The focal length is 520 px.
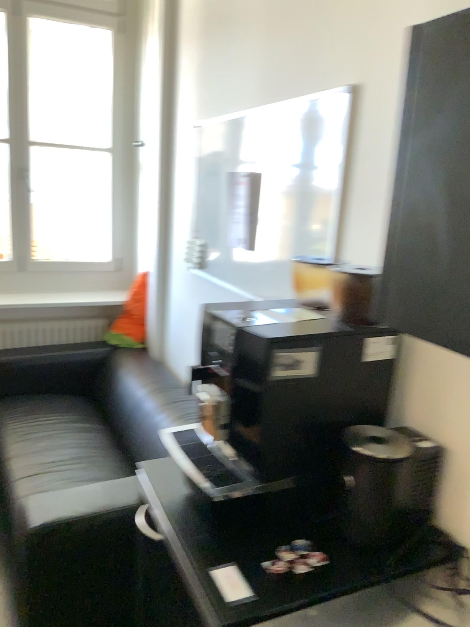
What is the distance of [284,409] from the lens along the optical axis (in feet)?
3.63

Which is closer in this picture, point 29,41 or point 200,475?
point 200,475

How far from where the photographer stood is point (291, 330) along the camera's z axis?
1.07m

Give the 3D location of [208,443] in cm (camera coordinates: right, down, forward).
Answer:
(-6, 31, 118)

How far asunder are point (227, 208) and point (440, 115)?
1402 mm

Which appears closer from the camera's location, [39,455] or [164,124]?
[39,455]

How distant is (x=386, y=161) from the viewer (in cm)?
127

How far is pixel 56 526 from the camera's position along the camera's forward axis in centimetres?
155

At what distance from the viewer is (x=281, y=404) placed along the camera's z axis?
1105 millimetres

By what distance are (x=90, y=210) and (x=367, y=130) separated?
2.52m

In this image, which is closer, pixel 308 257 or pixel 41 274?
pixel 308 257

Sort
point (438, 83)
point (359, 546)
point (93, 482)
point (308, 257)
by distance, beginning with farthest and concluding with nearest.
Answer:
point (93, 482) → point (308, 257) → point (359, 546) → point (438, 83)

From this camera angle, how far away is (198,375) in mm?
1162

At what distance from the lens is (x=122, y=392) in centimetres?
262

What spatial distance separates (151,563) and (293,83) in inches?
58.6

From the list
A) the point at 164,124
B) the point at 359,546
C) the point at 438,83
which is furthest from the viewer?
the point at 164,124

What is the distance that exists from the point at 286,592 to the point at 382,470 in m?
0.31

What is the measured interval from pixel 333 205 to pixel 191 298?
3.77 feet

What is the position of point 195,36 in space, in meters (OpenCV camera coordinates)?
(-0.17, -1.22, 2.37)

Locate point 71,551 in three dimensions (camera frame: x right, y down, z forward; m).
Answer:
(-0.49, 0.74, 1.58)

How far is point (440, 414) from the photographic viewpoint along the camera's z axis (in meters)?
1.15

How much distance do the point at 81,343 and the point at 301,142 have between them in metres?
2.26

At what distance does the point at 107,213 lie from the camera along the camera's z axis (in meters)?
3.54
